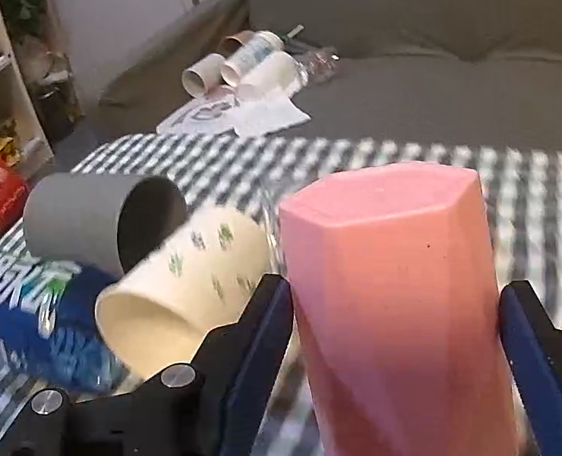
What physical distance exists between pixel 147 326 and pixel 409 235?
0.565ft

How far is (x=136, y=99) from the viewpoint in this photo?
94.5 centimetres

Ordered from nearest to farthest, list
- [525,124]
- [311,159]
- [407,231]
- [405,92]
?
[407,231] < [311,159] < [525,124] < [405,92]

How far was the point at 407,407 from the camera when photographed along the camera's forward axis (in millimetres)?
105

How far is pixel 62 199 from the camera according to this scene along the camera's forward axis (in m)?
0.265

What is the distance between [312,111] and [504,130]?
362 millimetres

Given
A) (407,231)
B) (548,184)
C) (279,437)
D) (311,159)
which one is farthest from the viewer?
(311,159)

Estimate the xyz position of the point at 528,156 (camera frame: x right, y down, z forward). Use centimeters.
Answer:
(17.2, -4.8, 29.3)

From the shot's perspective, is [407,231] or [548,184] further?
[548,184]

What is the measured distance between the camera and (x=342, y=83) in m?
0.930

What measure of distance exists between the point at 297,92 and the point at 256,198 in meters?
0.662

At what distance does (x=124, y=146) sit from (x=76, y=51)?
1.730m

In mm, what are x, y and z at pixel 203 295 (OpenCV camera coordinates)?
(-33, 29, 196)

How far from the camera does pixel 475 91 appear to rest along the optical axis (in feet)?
2.599

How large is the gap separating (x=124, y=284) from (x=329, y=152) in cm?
21.5

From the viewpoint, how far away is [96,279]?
0.745 feet

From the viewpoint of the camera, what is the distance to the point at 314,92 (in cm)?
92.9

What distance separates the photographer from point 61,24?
1.793m

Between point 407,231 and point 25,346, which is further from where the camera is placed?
point 25,346

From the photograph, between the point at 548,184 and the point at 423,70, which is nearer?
the point at 548,184

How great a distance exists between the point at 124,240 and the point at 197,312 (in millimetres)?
87

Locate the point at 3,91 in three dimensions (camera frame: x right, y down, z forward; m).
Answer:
(-1.204, -0.502, 1.665)

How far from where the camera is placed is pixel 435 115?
0.759 metres
